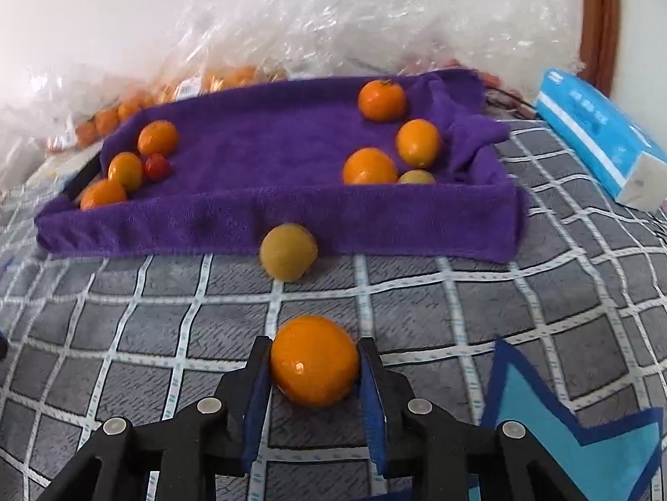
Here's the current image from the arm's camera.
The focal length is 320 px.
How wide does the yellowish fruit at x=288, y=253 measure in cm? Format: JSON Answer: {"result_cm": 2.8}
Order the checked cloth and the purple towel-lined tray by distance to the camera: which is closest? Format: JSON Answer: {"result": "checked cloth"}
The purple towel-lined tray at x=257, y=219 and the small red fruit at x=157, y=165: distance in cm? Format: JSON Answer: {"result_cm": 13.7}
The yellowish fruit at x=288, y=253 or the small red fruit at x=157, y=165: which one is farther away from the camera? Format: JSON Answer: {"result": "small red fruit"}
